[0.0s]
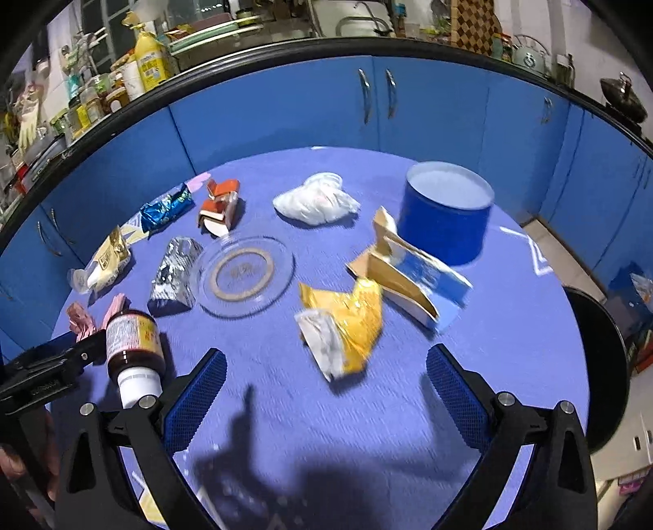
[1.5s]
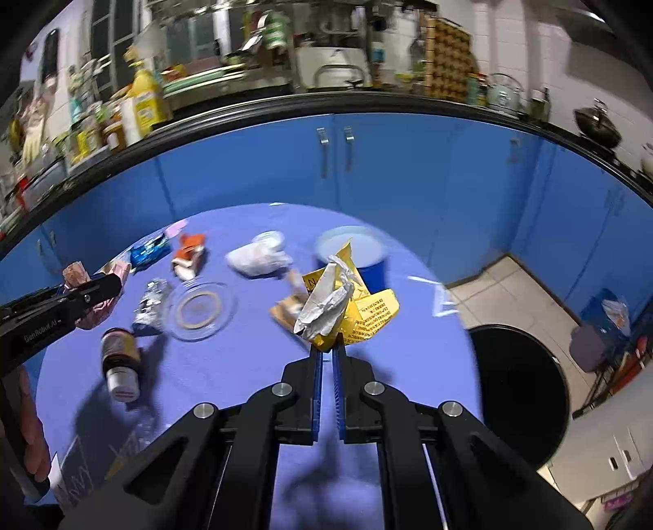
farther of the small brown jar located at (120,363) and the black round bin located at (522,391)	The black round bin
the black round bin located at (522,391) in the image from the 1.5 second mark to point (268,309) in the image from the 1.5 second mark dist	16 inches
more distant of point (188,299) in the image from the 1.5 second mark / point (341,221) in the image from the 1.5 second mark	Point (341,221) in the image from the 1.5 second mark
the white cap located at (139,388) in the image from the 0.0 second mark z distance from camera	4 inches
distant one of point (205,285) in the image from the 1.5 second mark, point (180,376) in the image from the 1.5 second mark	Point (205,285) in the image from the 1.5 second mark
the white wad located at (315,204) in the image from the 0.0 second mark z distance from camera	8 inches
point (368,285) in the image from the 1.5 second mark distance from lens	9 inches
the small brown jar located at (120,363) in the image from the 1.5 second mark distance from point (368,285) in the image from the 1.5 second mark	10 inches
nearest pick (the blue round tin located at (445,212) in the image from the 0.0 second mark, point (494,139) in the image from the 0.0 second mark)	The blue round tin located at (445,212) in the image from the 0.0 second mark
